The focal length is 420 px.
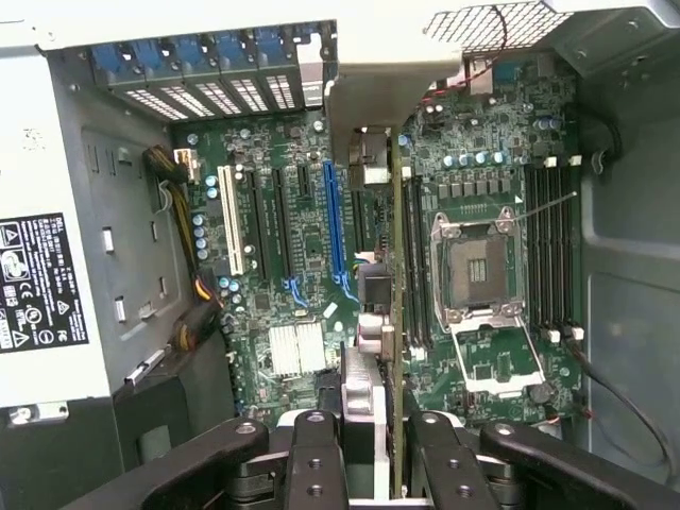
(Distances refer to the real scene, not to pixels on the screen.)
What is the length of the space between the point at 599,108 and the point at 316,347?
11.45 inches

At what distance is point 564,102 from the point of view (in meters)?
0.34

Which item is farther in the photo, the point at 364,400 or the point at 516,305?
the point at 516,305

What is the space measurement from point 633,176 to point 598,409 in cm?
19.9

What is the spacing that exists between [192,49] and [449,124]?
207 mm

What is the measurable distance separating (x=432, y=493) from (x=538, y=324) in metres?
0.32

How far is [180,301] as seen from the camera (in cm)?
31.7

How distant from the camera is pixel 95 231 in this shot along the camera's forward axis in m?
0.21

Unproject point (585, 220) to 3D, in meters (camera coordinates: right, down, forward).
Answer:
(0.208, -0.033, 0.349)

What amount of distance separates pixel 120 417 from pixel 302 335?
16.3 cm

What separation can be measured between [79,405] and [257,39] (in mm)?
205

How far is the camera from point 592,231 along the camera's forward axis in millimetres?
345

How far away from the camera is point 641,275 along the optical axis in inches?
11.51

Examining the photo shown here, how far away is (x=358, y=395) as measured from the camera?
0.12 metres

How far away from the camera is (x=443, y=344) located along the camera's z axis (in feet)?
1.19

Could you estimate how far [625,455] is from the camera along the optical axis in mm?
326

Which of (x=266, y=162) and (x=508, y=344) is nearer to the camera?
(x=266, y=162)

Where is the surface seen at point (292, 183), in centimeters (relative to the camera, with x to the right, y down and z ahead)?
(-3.7, -6.2, 33.9)

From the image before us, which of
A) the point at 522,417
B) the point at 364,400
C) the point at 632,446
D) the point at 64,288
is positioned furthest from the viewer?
the point at 522,417

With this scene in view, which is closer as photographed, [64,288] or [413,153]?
[64,288]

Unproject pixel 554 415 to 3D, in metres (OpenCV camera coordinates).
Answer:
(0.194, 0.140, 0.373)

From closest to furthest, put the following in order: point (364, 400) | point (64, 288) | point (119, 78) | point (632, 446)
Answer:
point (364, 400), point (64, 288), point (119, 78), point (632, 446)

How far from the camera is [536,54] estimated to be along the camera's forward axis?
1.009ft
